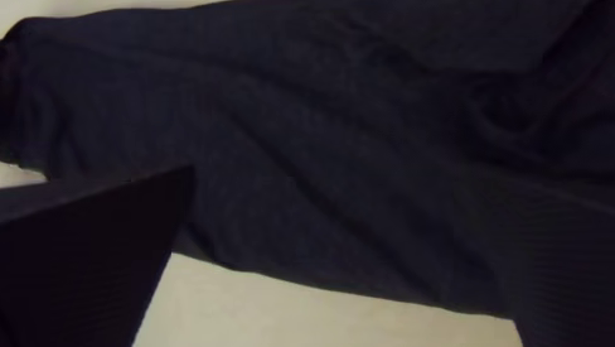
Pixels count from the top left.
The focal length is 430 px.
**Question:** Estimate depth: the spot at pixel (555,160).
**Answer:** about 17.5cm

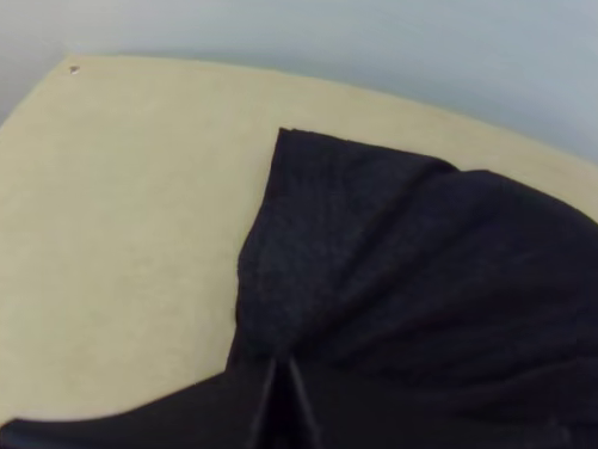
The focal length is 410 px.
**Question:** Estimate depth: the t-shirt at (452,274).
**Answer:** about 20.4cm

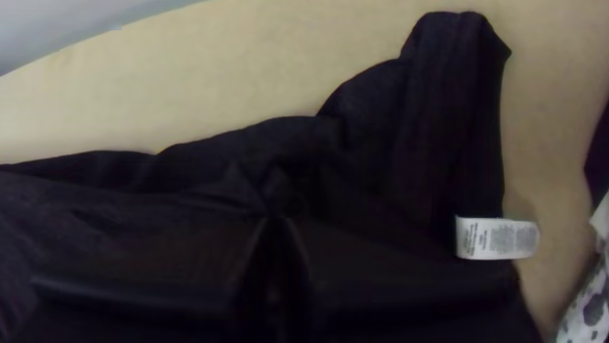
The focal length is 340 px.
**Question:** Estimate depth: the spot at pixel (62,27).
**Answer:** about 24.4cm

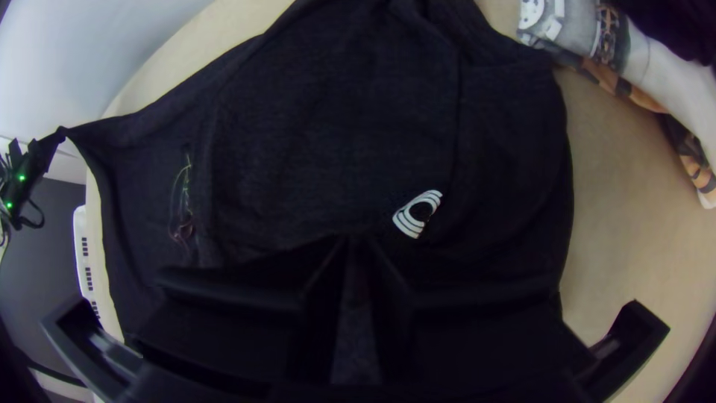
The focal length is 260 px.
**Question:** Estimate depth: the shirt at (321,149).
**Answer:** about 14.3cm

